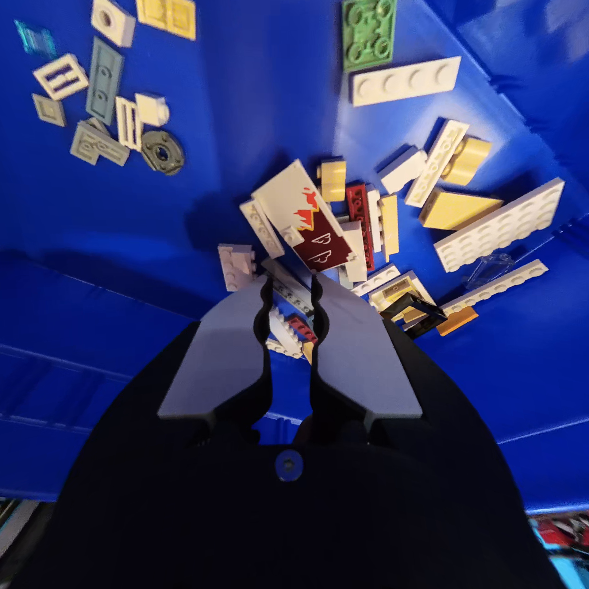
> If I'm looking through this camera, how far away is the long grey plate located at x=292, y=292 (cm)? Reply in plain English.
From the lens, the long grey plate located at x=292, y=292 is about 15 centimetres away.
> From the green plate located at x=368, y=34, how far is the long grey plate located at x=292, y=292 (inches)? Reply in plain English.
In the real scene, the green plate located at x=368, y=34 and the long grey plate located at x=292, y=292 are separated by 4 inches, point to point.
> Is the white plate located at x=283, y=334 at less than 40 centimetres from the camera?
yes
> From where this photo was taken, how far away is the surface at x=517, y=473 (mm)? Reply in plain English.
The camera sees the surface at x=517, y=473 at a depth of 109 millimetres.
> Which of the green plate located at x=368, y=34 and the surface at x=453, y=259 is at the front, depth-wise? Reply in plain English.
Of the surface at x=453, y=259 and the green plate located at x=368, y=34, the one nearer the lens is the green plate located at x=368, y=34.
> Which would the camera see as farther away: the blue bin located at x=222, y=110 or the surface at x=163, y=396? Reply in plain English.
Ranking the blue bin located at x=222, y=110 and the surface at x=163, y=396 by depth, the farther comes out as the blue bin located at x=222, y=110.
